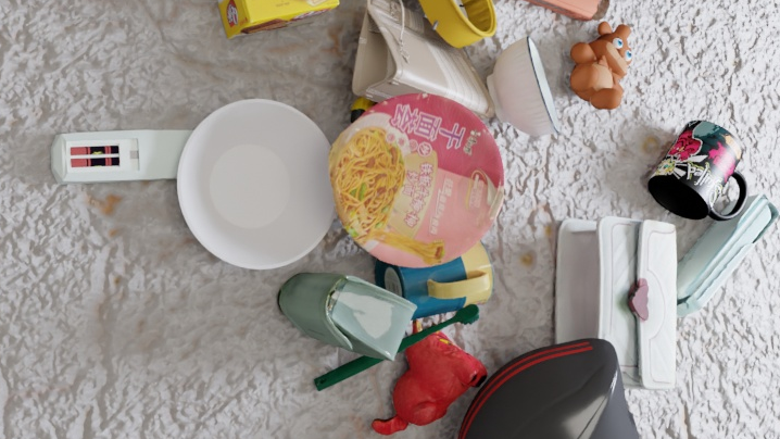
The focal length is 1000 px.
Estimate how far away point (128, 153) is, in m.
0.976
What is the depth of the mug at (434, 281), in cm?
106.8
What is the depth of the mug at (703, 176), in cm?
126.3
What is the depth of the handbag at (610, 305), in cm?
117.9
